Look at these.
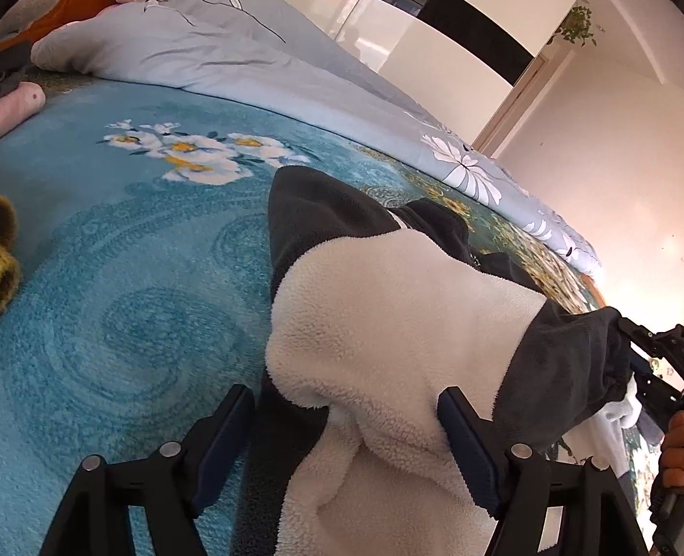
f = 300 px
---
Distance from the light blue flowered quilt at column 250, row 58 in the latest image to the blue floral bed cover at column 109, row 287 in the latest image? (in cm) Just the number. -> 57.0
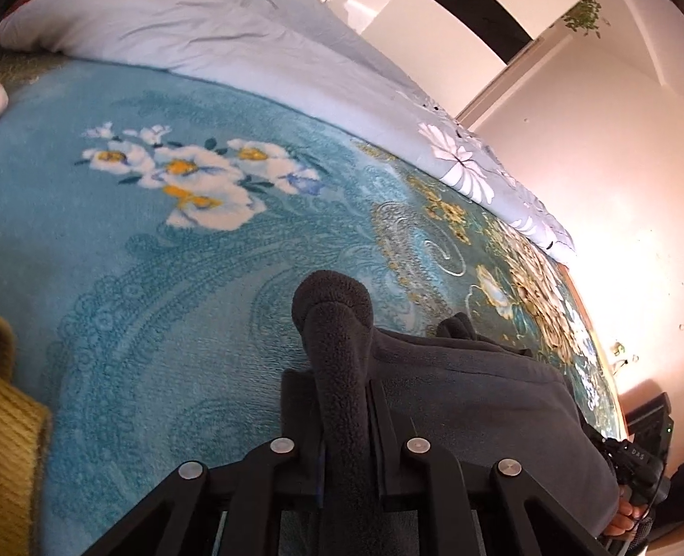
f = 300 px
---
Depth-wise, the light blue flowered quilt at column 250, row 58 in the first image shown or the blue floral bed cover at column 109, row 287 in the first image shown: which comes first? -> blue floral bed cover
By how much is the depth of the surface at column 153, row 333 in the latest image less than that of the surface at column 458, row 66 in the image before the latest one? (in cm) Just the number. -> 118.8
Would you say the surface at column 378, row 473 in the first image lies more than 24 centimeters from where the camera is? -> no
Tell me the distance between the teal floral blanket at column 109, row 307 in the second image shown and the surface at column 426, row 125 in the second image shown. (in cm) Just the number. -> 64.1
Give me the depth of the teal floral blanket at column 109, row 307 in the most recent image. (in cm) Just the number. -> 12.1
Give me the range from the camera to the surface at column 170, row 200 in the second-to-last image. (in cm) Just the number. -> 17.7
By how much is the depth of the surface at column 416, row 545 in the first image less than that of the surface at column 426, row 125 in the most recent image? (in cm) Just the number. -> 49.2
